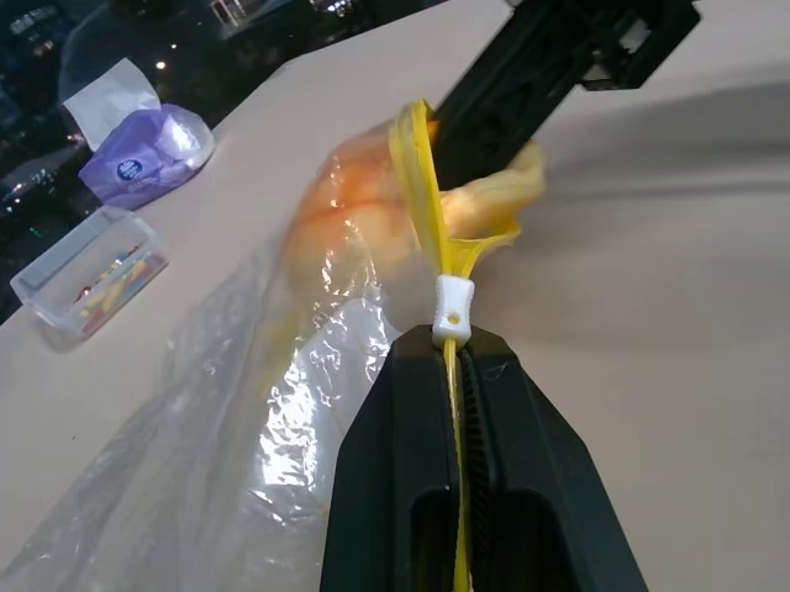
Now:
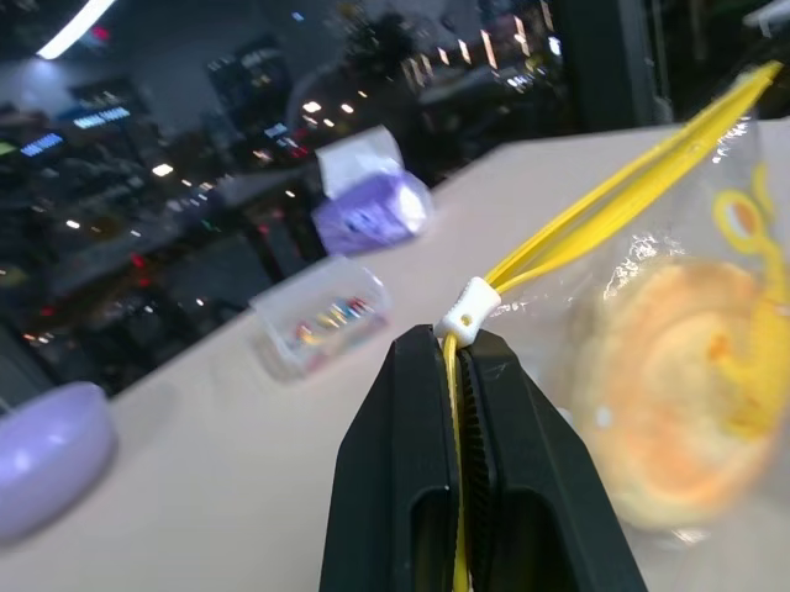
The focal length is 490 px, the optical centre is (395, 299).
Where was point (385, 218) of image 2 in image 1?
[159, 159]
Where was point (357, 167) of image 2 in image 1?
[111, 109]
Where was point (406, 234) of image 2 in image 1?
[186, 171]
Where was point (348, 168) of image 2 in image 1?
[103, 113]
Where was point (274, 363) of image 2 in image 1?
[56, 336]
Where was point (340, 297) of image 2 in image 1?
[119, 251]
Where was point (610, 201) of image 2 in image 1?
moved
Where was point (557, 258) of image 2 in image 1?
moved
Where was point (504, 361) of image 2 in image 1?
on the gripper
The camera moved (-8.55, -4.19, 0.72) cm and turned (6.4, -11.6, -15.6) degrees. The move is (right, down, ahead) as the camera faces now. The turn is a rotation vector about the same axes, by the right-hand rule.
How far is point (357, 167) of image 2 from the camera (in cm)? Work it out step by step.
In image 1: (111, 109)
Lens distortion: small
Corrected for the turn = (111, 109) rotated by (-6.4, 11.6, 15.6) degrees = (284, 133)
Parallax in x = 284 - 357 = -73 px
Pixels from centre = 284 - 395 = -111 px
Depth = (focal length * move right - pixels from centre * move ahead) / parallax = (490 * (-8.55) - (-111) * 0.72) / (-73) = (-4189.5 - (-79.92)) / (-73) = -4109.58 / (-73) = 56.3 cm
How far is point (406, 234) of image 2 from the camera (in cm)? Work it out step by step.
In image 1: (186, 171)
Lens distortion: small
Corrected for the turn = (186, 171) rotated by (-6.4, 11.6, 15.6) degrees = (329, 199)
Parallax in x = 329 - 406 = -77 px
Pixels from centre = 329 - 395 = -66 px
Depth = (focal length * move right - pixels from centre * move ahead) / parallax = (490 * (-8.55) - (-66) * 0.72) / (-77) = (-4189.5 - (-47.52)) / (-77) = -4141.98 / (-77) = 53.8 cm
